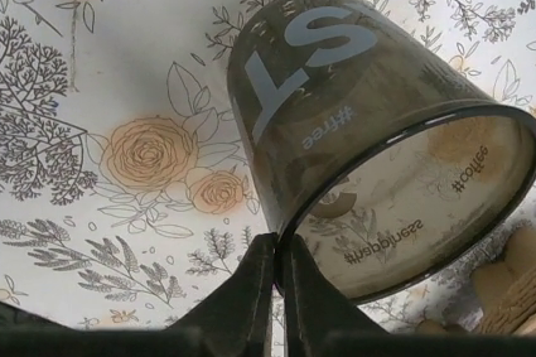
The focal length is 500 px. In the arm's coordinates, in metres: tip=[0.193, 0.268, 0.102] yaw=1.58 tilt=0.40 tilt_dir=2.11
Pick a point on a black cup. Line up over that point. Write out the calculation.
Black cup: at (397, 199)
Spot straight below the gripper: (212, 108)
Error right in the picture ~ 0.051 m
Error up in the picture ~ -0.008 m
Picture right, in the arm's axes = (cos(yaw), sin(yaw)) = (cos(1.58), sin(1.58)) = (-0.009, 1.000)
Picture up, in the arm's axes = (-sin(yaw), cos(yaw)) = (-1.000, -0.009)
Move = error right * picture right + error up * picture up = 0.051 * (-0.009, 1.000) + (-0.008) * (-1.000, -0.009) = (0.008, 0.051) m
New position = tip + move = (0.193, 0.268) + (0.008, 0.051) = (0.201, 0.319) m
Length of the move = sqrt(0.008**2 + 0.051**2) = 0.052 m
Lined up to begin with (within 0.02 m)? 0.052 >= 0.02, so no
